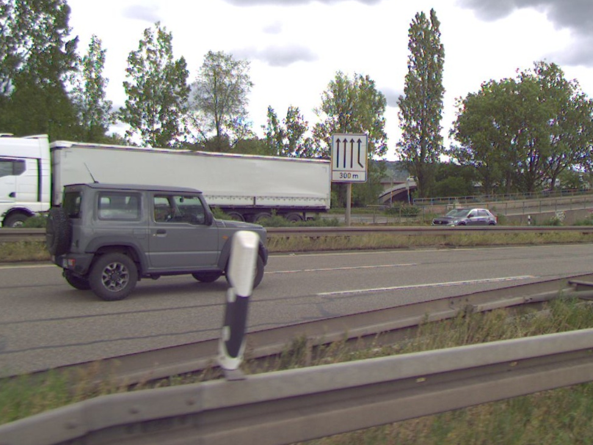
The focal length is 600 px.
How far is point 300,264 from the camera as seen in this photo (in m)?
14.3

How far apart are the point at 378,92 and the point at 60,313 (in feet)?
198

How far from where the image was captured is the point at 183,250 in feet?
31.5

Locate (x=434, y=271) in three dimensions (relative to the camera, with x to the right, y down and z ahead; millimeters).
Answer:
(3030, 1025, 13199)

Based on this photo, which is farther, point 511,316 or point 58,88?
point 58,88

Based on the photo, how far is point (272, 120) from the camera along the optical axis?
2376 inches

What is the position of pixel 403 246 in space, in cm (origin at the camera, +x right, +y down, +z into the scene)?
(371, 78, 2089)

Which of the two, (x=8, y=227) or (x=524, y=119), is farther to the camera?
(x=524, y=119)

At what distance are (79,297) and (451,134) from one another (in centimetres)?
6469

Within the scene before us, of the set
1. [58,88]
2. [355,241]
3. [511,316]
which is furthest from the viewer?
[58,88]

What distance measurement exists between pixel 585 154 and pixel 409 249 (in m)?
56.4

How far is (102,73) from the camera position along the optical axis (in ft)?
146

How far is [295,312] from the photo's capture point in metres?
8.14

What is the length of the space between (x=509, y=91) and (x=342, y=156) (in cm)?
5006

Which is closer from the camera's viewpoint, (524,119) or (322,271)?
(322,271)

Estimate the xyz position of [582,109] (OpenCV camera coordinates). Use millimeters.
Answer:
(32816, -12395, 68405)

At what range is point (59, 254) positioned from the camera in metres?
8.51

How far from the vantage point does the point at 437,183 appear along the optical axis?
226ft

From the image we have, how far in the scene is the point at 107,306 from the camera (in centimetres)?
830

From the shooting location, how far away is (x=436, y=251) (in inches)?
750

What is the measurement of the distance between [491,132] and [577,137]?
9.62m

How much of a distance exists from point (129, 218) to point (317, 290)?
3.24m

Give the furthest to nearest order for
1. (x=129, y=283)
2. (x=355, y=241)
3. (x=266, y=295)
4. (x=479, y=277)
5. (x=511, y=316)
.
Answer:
(x=355, y=241)
(x=479, y=277)
(x=129, y=283)
(x=266, y=295)
(x=511, y=316)
